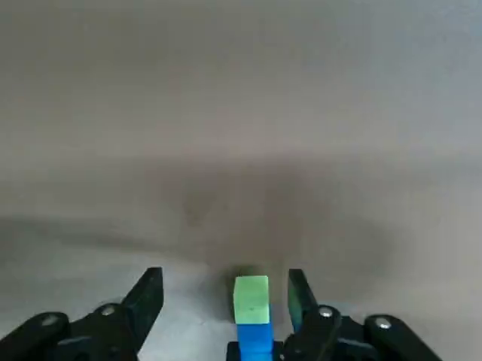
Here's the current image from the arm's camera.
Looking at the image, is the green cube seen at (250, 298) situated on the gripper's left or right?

Going by the photo, right.

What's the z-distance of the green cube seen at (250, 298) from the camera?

154 millimeters, roughly.

